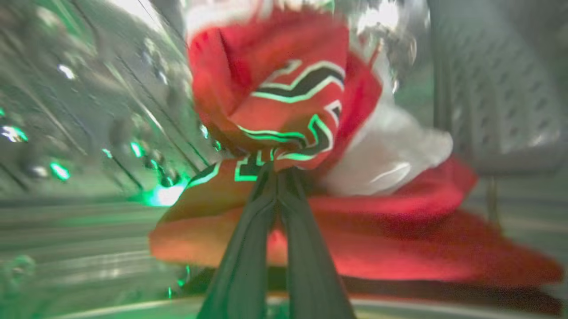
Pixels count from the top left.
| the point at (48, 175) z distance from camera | 5.0 in. |
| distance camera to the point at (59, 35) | 5.1 in. |
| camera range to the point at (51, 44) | 5.0 in. |
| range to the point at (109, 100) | 5.6 in. |
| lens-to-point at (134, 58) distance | 5.8 in. |
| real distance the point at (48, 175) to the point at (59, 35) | 3.5 in. |
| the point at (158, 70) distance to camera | 6.1 in. |
